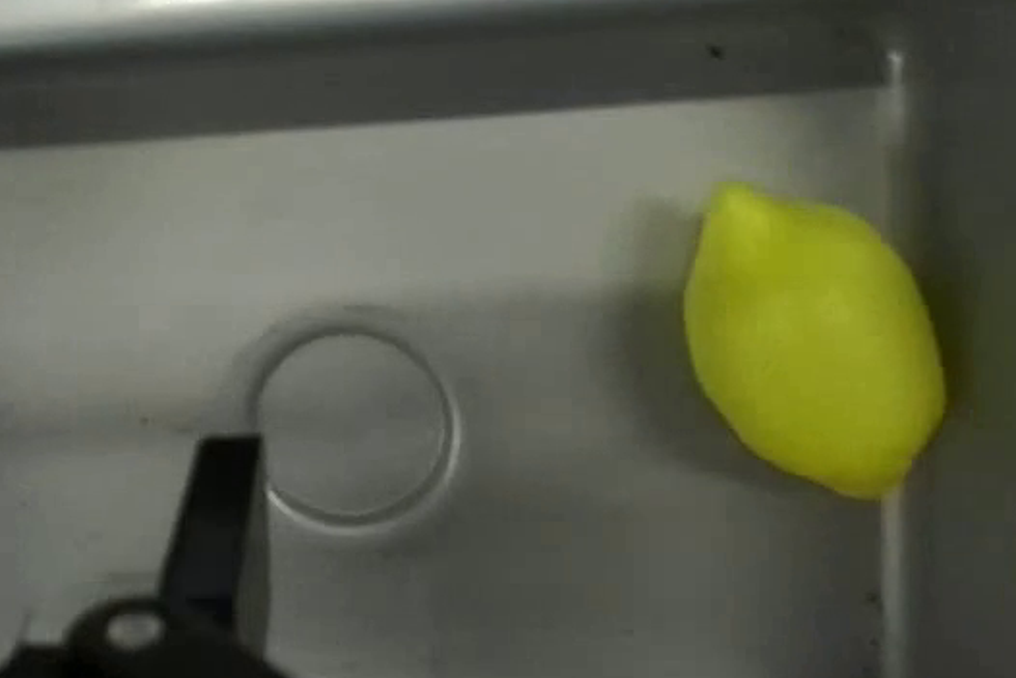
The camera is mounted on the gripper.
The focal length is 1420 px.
**Question:** Not the pixel distance, the real one: how far is the round drain at (352, 404) from the lemon at (808, 323)?
**Answer:** 8.3 centimeters.

